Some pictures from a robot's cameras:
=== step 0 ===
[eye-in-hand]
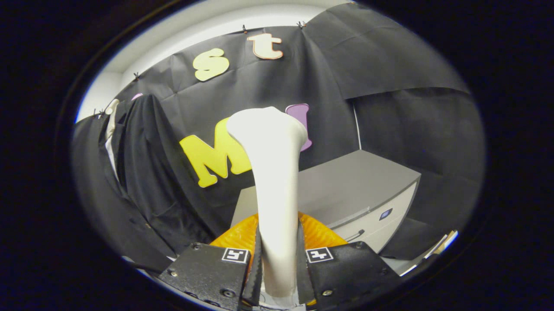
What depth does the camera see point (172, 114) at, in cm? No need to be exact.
Its depth is about 52 cm.

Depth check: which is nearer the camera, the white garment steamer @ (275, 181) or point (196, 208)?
The white garment steamer @ (275, 181) is closest.

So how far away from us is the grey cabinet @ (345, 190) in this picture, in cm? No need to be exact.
The camera is 34 cm from the grey cabinet @ (345, 190).

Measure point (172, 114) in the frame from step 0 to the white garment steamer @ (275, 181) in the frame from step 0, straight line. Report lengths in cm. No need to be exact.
approx 75 cm

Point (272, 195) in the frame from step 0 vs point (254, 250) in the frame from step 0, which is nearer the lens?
Point (254, 250) in the frame from step 0 is in front.

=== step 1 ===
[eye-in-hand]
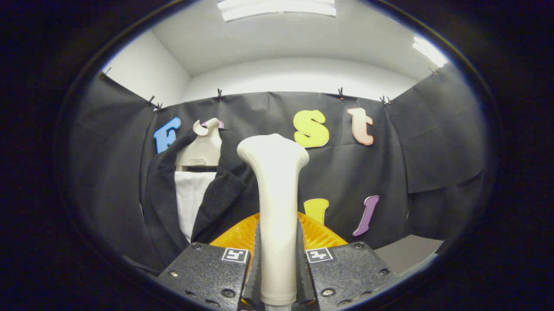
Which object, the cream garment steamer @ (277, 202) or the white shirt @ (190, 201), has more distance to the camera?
The white shirt, I'd say.

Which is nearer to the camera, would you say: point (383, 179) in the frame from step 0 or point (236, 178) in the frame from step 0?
Point (383, 179) in the frame from step 0 is closer.

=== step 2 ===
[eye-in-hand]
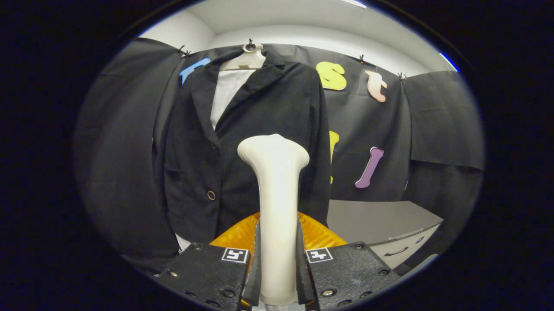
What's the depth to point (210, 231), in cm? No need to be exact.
Around 25 cm.

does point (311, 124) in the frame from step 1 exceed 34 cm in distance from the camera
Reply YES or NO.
YES

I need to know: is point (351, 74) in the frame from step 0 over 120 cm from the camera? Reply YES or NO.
NO

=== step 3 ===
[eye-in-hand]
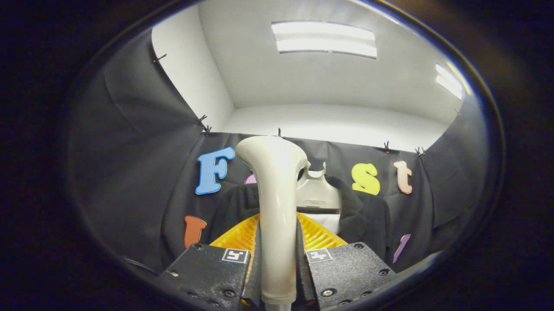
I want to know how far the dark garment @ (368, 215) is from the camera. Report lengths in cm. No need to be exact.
That's 22 cm.

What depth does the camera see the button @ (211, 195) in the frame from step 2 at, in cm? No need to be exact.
The depth is 26 cm.

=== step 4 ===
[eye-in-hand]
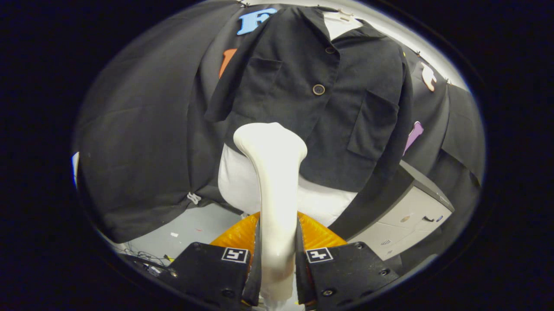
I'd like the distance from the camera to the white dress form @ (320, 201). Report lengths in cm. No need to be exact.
Its depth is about 28 cm.

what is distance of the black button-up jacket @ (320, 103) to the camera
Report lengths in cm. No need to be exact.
Around 23 cm.

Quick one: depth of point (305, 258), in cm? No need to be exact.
Roughly 6 cm.

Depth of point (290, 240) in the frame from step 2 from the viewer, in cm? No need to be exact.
Maybe 9 cm.

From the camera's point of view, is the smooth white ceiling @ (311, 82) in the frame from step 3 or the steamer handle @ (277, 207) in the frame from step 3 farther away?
The smooth white ceiling lies farther out.

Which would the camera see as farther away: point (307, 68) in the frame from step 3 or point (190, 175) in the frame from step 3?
Point (307, 68) in the frame from step 3 is more distant.

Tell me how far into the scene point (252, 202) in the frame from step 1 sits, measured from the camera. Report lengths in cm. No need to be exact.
Maybe 23 cm.

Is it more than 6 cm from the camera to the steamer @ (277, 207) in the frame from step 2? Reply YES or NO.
YES

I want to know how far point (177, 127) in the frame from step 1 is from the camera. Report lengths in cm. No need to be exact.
The camera is 70 cm from point (177, 127) in the frame from step 1.

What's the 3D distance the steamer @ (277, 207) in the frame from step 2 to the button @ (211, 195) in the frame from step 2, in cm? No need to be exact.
They're about 21 cm apart.

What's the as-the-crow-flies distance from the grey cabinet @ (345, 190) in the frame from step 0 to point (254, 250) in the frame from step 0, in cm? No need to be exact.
Straight line: 33 cm.

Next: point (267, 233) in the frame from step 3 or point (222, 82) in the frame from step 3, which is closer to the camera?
Point (267, 233) in the frame from step 3, I think.

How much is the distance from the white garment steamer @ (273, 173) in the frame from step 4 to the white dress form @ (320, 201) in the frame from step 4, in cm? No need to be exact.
I get 20 cm.

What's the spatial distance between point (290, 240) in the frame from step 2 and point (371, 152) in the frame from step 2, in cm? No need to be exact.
85 cm or so.

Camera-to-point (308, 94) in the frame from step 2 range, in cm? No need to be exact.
Looks like 30 cm.

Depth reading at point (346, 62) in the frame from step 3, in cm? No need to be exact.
About 115 cm.

